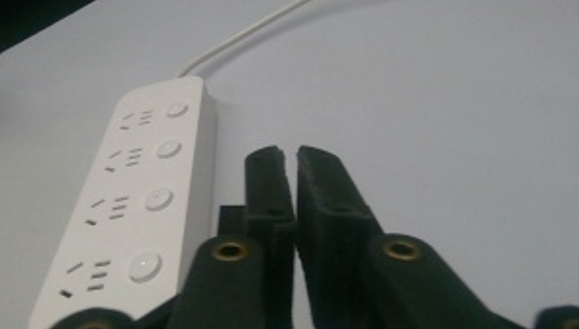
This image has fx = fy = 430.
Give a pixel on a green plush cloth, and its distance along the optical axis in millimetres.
Not in this picture.
Which would the camera see as farther away: the strip at (132, 200) or point (493, 102)?
point (493, 102)
